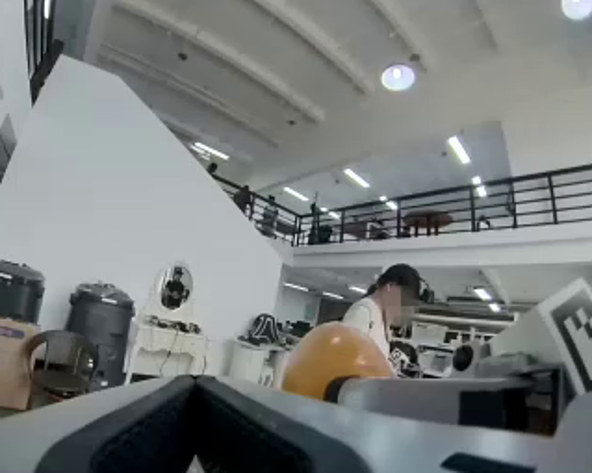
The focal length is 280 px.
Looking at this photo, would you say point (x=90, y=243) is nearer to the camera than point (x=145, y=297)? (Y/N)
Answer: Y
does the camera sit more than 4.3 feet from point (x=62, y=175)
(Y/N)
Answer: Y
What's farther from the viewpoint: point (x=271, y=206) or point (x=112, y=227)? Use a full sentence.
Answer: For point (x=271, y=206) versus point (x=112, y=227), the deeper object is point (x=271, y=206).
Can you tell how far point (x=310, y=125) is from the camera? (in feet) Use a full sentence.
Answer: The estimated depth of point (x=310, y=125) from the camera is 23.6 feet.
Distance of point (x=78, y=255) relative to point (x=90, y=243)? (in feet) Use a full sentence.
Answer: Between point (x=90, y=243) and point (x=78, y=255), the distance is 0.6 feet.
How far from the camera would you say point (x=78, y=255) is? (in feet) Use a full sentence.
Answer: In camera coordinates, point (x=78, y=255) has a depth of 7.2 feet.
